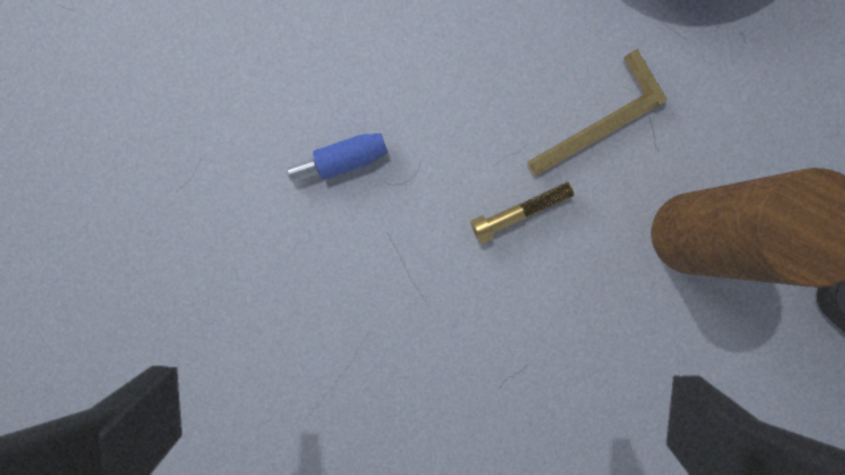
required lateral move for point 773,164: right
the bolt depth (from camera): 19.1 cm
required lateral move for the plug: left
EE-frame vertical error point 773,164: up: 4.1 cm
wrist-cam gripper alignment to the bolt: right: 3.2 cm; up: 2.5 cm
